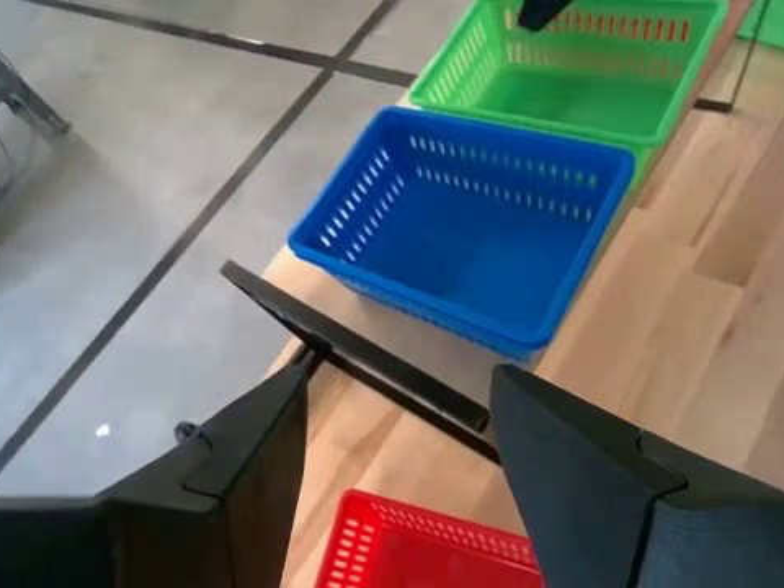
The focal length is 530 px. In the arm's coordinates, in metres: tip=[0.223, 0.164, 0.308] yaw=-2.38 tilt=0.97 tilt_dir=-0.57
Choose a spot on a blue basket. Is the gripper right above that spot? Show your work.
Blue basket: pixel (456, 221)
Where the gripper would land: (529, 565)
Error right in the picture ~ -0.001 m
Error up in the picture ~ 0.180 m
Picture right, in the arm's axes = (cos(yaw), sin(yaw)) = (cos(-2.38), sin(-2.38)) = (-0.724, -0.690)
Picture up, in the arm's axes = (-sin(yaw), cos(yaw)) = (0.690, -0.724)
Move = error right * picture right + error up * picture up = -0.001 * (-0.724, -0.690) + 0.180 * (0.690, -0.724) = (0.125, -0.130) m
New position = tip + move = (0.223, 0.164) + (0.125, -0.130) = (0.348, 0.034) m
Distance to move = sqrt(0.125**2 + (-0.130)**2) = 0.180 m
Lined up (within 0.02 m)? 0.180 >= 0.02, so no
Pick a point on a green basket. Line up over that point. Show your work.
Green basket: pixel (590, 79)
Where the gripper would land: (529, 565)
Error right in the picture ~ 0.105 m
Error up in the picture ~ 0.295 m
Picture right, in the arm's axes = (cos(yaw), sin(yaw)) = (cos(-2.38), sin(-2.38)) = (-0.724, -0.690)
Picture up, in the arm's axes = (-sin(yaw), cos(yaw)) = (0.690, -0.724)
Move = error right * picture right + error up * picture up = 0.105 * (-0.724, -0.690) + 0.295 * (0.690, -0.724) = (0.128, -0.286) m
New position = tip + move = (0.223, 0.164) + (0.128, -0.286) = (0.351, -0.122) m
Distance to move = sqrt(0.128**2 + (-0.286)**2) = 0.313 m
Lined up before moving (within 0.02 m)? 0.313 >= 0.02, so no
